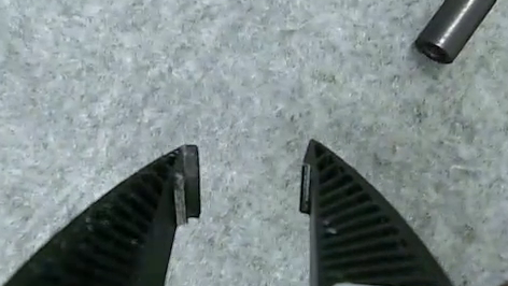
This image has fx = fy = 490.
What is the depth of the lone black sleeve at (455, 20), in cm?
18.7
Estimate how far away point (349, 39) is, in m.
0.195
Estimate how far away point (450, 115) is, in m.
0.203
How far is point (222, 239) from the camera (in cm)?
19.2
